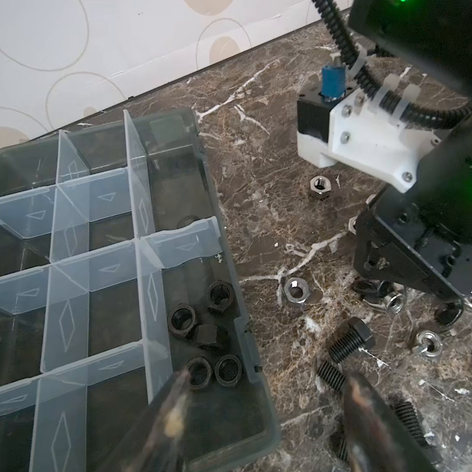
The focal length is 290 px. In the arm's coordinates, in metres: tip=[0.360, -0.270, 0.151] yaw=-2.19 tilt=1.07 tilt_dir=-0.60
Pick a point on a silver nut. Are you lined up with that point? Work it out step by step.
Silver nut: at (319, 183)
Going straight down, the gripper lands at: (270, 409)
Gap right in the image ≈ 0.053 m
Gap up in the image ≈ 0.199 m
Image right, in the arm's axes = (cos(yaw), sin(yaw)) = (cos(-2.19), sin(-2.19)) = (-0.580, -0.814)
Image up, in the arm's axes = (-sin(yaw), cos(yaw)) = (0.814, -0.580)
Move = gap right × image right + gap up × image up = 0.053 × (-0.580, -0.814) + 0.199 × (0.814, -0.580) = (0.131, -0.159) m
New position = tip + move = (0.360, -0.270) + (0.131, -0.159) = (0.491, -0.429) m
Distance to move = √(0.131² + (-0.159)²) = 0.206 m
Lined up (within 0.02 m)? 0.206 ≥ 0.02, so no
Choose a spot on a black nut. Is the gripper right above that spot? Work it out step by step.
Black nut: at (181, 317)
Going straight down, the gripper lands at: (270, 409)
Gap right in the image ≈ -0.073 m
Gap up in the image ≈ 0.062 m
Image right, in the arm's axes = (cos(yaw), sin(yaw)) = (cos(-2.19), sin(-2.19)) = (-0.580, -0.814)
Image up, in the arm's axes = (-sin(yaw), cos(yaw)) = (0.814, -0.580)
Move = gap right × image right + gap up × image up = -0.073 × (-0.580, -0.814) + 0.062 × (0.814, -0.580) = (0.093, 0.023) m
New position = tip + move = (0.360, -0.270) + (0.093, 0.023) = (0.453, -0.247) m
Distance to move = √(0.093² + 0.023²) = 0.096 m
Lined up (within 0.02 m)? 0.096 ≥ 0.02, so no
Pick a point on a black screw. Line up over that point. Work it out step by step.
Black screw: at (357, 337)
Going straight down, the gripper lands at: (270, 409)
Gap right in the image ≈ 0.065 m
Gap up in the image ≈ 0.046 m
Image right, in the arm's axes = (cos(yaw), sin(yaw)) = (cos(-2.19), sin(-2.19)) = (-0.580, -0.814)
Image up, in the arm's axes = (-sin(yaw), cos(yaw)) = (0.814, -0.580)
Move = gap right × image right + gap up × image up = 0.065 × (-0.580, -0.814) + 0.046 × (0.814, -0.580) = (0.000, -0.080) m
New position = tip + move = (0.360, -0.270) + (0.000, -0.080) = (0.360, -0.350) m
Distance to move = √(0.000² + (-0.080)²) = 0.080 m
Lined up already (within 0.02 m)? 0.080 ≥ 0.02, so no
